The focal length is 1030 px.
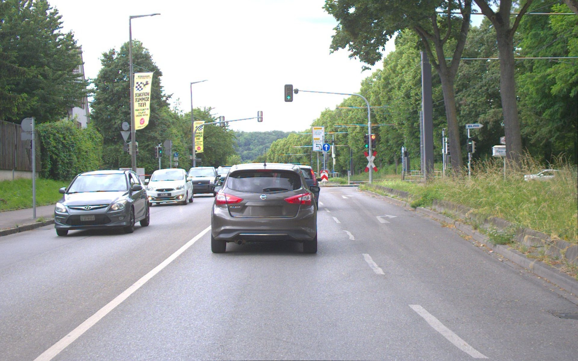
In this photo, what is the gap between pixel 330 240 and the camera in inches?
793

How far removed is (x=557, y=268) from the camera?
45.0 feet

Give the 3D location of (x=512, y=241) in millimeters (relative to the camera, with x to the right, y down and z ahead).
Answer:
(3873, 1110, 17722)

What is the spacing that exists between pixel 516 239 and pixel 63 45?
139 ft

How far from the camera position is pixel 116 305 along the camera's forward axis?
11.0 metres

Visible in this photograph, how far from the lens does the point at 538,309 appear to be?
10927 mm

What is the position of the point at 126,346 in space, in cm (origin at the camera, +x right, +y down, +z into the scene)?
(-133, 140, 855)

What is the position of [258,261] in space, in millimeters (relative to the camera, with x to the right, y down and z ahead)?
(-443, 1290, 15820)

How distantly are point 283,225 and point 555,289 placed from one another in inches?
193

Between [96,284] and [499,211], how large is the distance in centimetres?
1120

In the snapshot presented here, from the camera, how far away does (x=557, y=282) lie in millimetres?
13171

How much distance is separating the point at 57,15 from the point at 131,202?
113 feet

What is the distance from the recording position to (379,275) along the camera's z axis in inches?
551

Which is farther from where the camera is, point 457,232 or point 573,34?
point 573,34

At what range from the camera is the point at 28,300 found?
11.8 m

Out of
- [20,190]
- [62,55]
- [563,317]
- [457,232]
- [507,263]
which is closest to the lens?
[563,317]

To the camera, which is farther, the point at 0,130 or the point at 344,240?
the point at 0,130

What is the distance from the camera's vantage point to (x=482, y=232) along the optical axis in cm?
2120

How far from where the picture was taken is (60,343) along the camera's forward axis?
8.77 metres

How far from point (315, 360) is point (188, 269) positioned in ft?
23.0

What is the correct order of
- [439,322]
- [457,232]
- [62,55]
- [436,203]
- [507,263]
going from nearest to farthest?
[439,322]
[507,263]
[457,232]
[436,203]
[62,55]

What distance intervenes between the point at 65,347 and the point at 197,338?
1.13 metres

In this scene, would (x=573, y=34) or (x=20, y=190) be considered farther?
(x=573, y=34)
